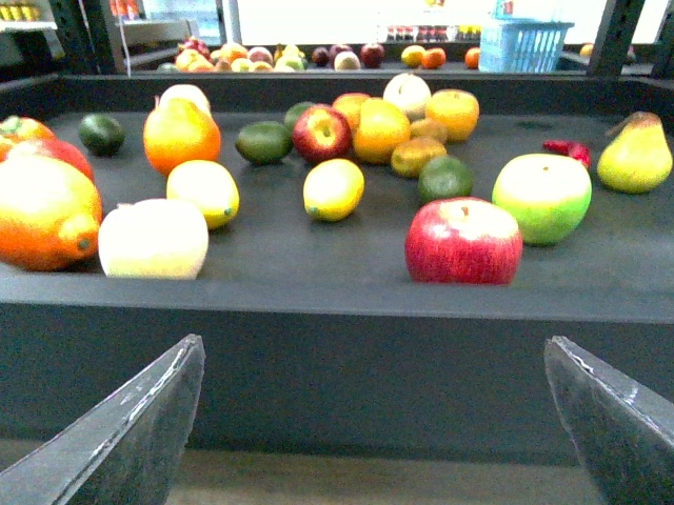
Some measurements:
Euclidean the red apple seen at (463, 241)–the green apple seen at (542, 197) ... 0.133 m.
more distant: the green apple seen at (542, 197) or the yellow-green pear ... The yellow-green pear.
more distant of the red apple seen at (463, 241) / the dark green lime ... The dark green lime.
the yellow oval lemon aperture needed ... 0.065 m.
